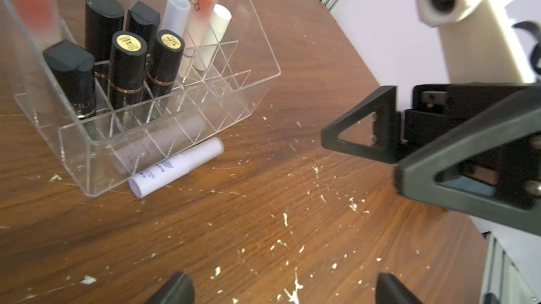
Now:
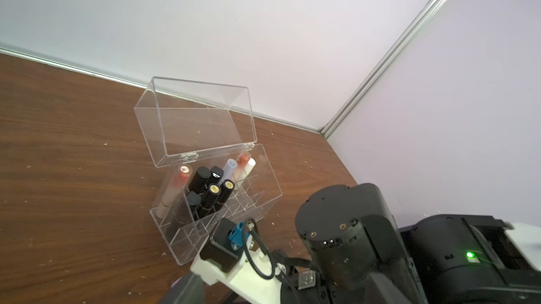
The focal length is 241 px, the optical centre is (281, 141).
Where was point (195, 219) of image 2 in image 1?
[111, 109]
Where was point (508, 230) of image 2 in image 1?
moved
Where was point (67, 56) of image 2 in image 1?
out of view
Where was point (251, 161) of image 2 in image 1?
[222, 10]
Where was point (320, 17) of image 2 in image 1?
out of view
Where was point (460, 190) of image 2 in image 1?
hidden
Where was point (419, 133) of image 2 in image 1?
out of view
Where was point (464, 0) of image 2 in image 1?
out of view
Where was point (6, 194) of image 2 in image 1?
out of view
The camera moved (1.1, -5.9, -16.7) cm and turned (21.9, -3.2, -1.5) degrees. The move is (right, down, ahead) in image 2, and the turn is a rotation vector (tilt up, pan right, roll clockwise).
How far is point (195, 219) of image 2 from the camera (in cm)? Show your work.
Same point in image 1: (111, 109)
Lens distortion: small, but non-square pixels can throw off triangulation
Depth ≈ 33.3 cm
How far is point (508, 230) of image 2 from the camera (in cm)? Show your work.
Same point in image 1: it moved, so can't triangulate
Depth ≈ 18.8 cm
